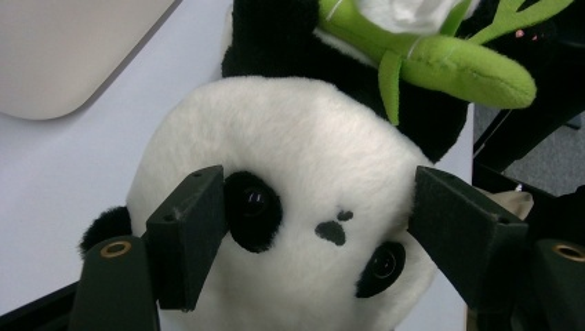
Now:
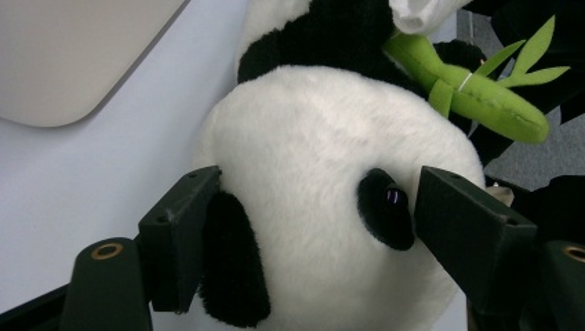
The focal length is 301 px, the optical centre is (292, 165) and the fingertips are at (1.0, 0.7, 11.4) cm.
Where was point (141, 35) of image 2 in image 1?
[134, 27]
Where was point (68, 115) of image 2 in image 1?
[60, 107]
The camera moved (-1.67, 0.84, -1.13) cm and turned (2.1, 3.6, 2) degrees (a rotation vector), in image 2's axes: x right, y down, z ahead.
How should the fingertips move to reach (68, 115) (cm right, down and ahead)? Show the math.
Match in image 1: (60, 107)
Lens distortion: small
Without the rotation = (60, 107) rotated by (-2.1, -3.6, -2) degrees = (28, 124)
Parallax in x = 28 − 68 = -40 px
Pixels from centre = 28 − 292 = -264 px
Depth = (focal length × move right − pixels from centre × move ahead) / parallax = (301 × (-1.67) − (-264) × (-1.13)) / (-40) = (-502.67 − 298.32) / (-40) = -800.99 / (-40) = 20.0 cm
Right of the camera ≈ -15.1 cm
Down from the camera ≈ -3.4 cm
Offset = (right, down, depth) − fingertips = (-15.1, -3.4, 20.0) − (1.0, 0.7, 11.4) = (-16.1, -4.1, 8.6) cm
If I closed now, would that point be between the fingertips? no
